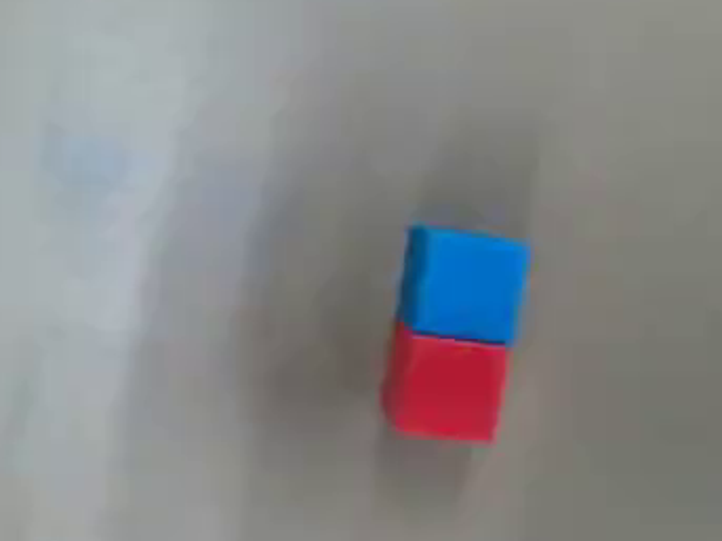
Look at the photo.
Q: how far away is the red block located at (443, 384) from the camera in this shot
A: The red block located at (443, 384) sits 272 millimetres from the camera.
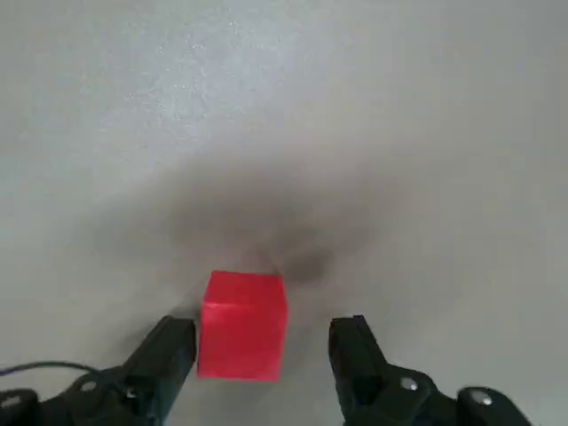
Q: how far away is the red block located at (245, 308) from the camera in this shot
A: The red block located at (245, 308) sits 135 millimetres from the camera.
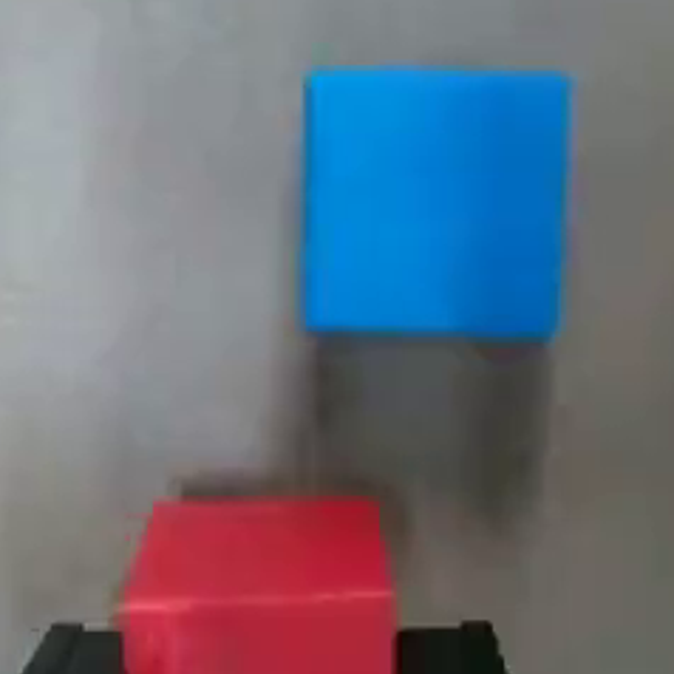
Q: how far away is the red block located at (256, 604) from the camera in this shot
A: The red block located at (256, 604) sits 129 millimetres from the camera.
